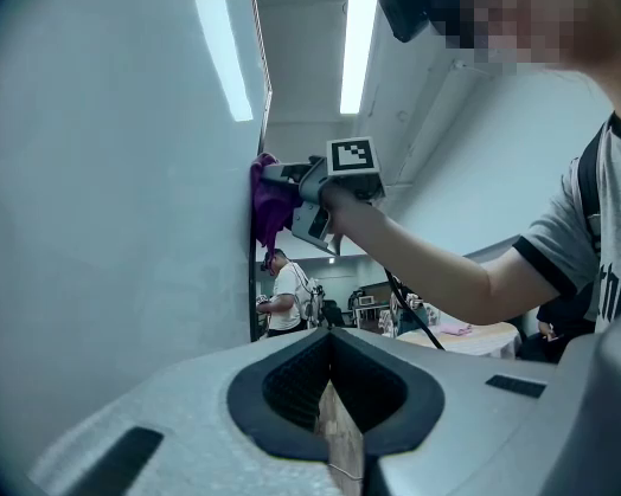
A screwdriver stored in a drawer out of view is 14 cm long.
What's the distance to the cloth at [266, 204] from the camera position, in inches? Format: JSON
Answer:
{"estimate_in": 10.6}
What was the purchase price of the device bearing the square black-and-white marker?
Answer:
The price of the device cannot be determined from the photo.
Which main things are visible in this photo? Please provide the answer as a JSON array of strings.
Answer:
["gripper jaws", "hand-held device with a square black-and-white marker", "purple cloth", "large pale panel", "ceiling lights", "people", "black cable", "table"]
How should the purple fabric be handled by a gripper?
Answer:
It should be grasped gently by a fold and moved slowly so that it does not snag.
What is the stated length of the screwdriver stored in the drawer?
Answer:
14 cm
